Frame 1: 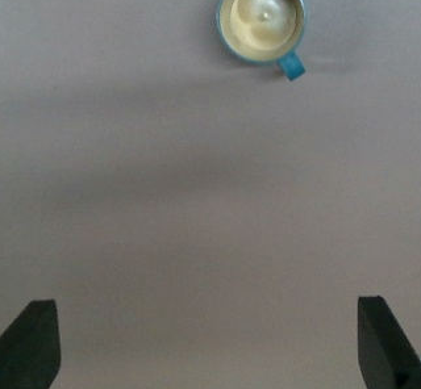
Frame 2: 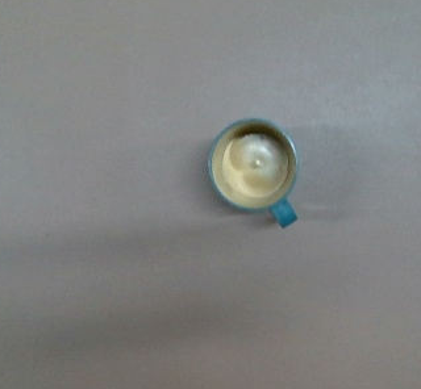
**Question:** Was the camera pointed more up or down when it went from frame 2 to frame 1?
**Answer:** down

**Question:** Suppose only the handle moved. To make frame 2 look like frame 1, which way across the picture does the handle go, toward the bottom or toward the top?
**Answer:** toward the top

